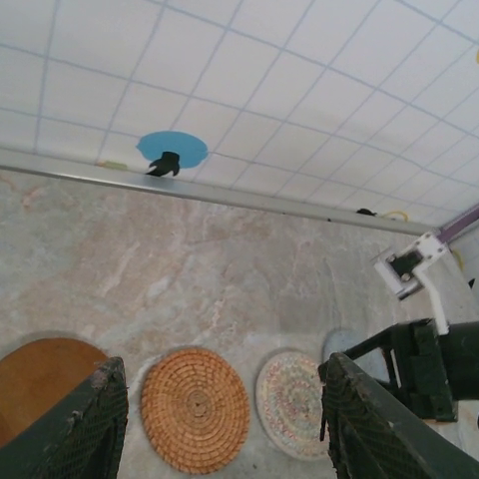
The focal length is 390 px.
<question>If the plain brown coaster near (32, 379) were slid straight up to the top edge of the photo, would it still be in the right half?</question>
<answer>no</answer>
<question>If a hook dragged the plain brown coaster near (32, 379) horizontally until it reached the nearer side edge of the picture, would it move left or right?</question>
<answer>left</answer>
